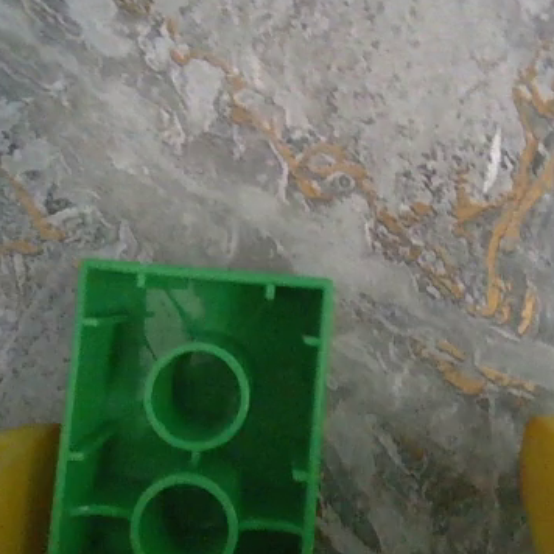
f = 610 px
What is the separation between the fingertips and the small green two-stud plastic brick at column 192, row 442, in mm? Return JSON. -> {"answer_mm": 24}
